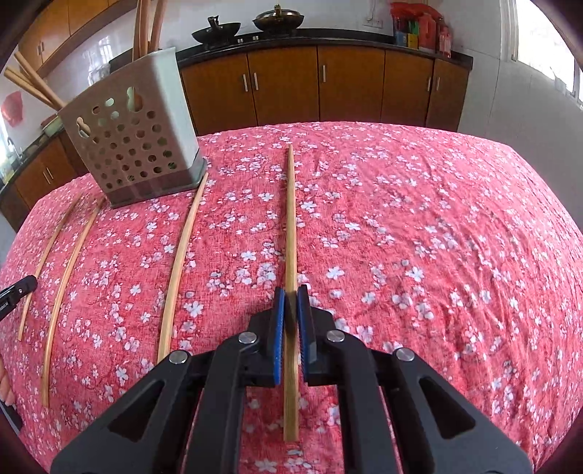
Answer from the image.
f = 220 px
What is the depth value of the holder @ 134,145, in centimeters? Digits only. 16
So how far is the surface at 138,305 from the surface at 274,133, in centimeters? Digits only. 26
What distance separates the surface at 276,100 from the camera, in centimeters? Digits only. 114
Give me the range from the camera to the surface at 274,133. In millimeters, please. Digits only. 283
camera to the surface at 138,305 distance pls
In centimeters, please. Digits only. 13
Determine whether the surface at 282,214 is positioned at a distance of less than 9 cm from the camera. No
